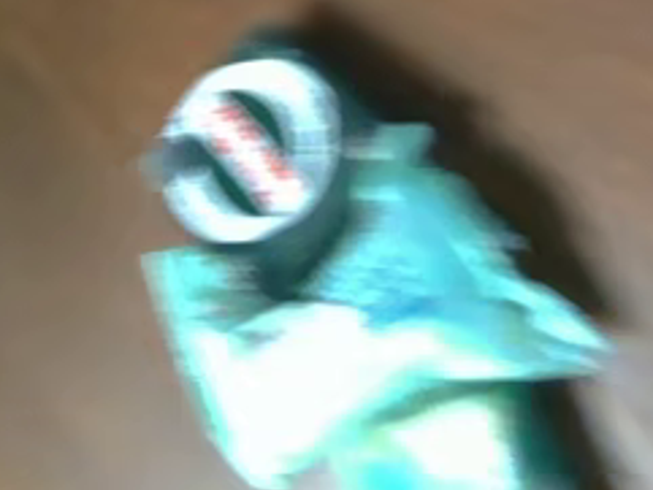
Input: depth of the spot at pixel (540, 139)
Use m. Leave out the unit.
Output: 0.244
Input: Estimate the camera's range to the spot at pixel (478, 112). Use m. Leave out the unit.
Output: 0.253
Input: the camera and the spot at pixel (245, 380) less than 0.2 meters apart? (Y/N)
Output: N
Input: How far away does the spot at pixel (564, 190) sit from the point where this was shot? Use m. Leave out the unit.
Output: 0.241
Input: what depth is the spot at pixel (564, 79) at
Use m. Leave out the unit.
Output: 0.239
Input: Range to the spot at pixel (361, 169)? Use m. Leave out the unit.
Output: 0.240
